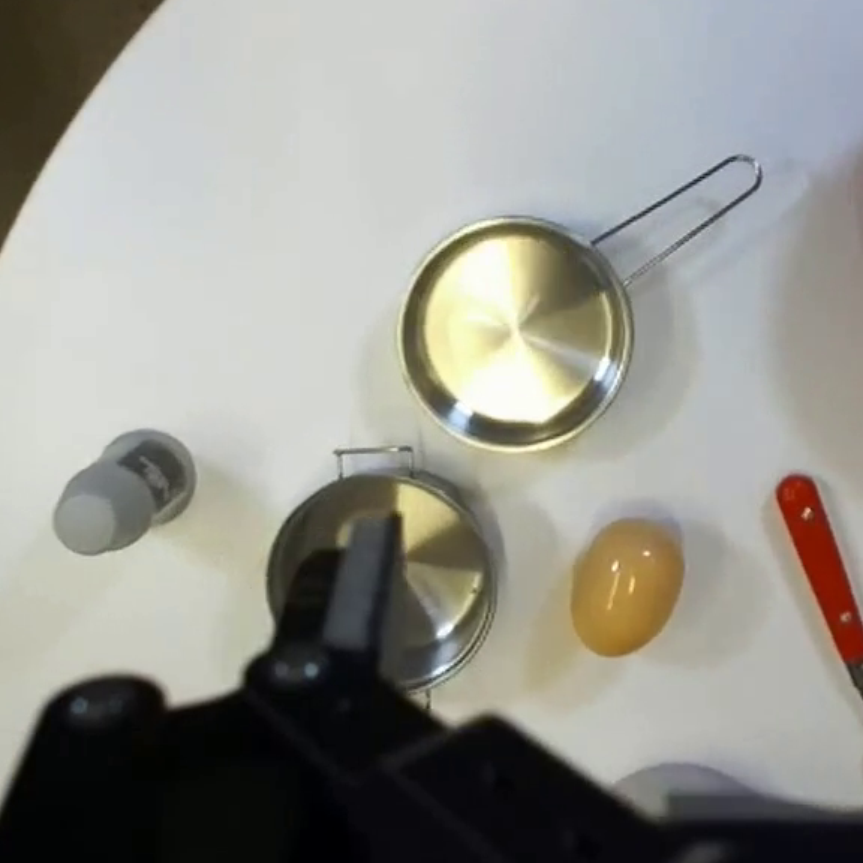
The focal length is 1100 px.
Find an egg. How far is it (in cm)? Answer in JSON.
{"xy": [628, 588], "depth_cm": 48.7}
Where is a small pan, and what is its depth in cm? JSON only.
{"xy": [514, 334], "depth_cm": 49.1}
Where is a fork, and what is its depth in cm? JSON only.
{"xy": [827, 583], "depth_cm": 49.2}
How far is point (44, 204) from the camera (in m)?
0.51
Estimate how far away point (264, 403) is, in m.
0.52
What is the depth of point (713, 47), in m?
0.46
